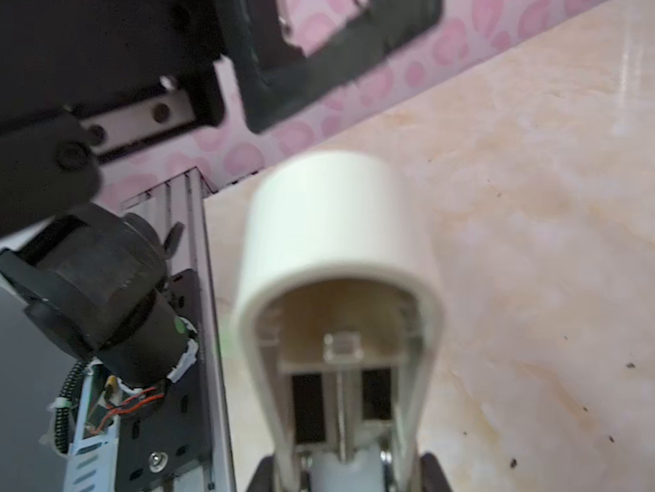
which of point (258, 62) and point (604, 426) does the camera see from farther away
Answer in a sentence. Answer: Depth comparison of point (258, 62) and point (604, 426): the farther is point (604, 426).
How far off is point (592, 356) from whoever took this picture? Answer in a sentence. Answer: As far as I can tell, point (592, 356) is 0.276 meters from the camera.
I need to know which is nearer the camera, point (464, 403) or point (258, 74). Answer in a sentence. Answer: From the camera's viewpoint, the closer of point (464, 403) and point (258, 74) is point (258, 74).
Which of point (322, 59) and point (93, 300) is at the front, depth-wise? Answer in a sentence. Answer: Of point (322, 59) and point (93, 300), the shallower in depth is point (322, 59).
